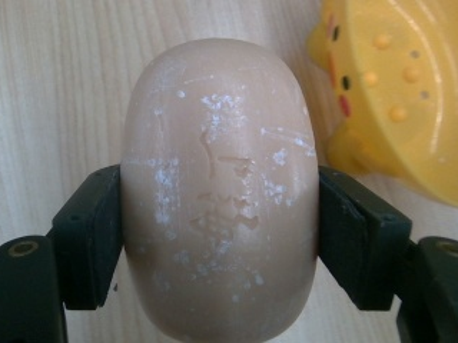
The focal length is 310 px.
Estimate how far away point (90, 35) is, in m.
0.171
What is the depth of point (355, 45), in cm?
11.1
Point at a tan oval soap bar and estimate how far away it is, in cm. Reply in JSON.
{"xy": [219, 167], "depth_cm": 7.4}
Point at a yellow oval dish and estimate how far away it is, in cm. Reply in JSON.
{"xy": [405, 52], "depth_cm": 13.9}
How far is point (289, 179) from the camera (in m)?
0.077
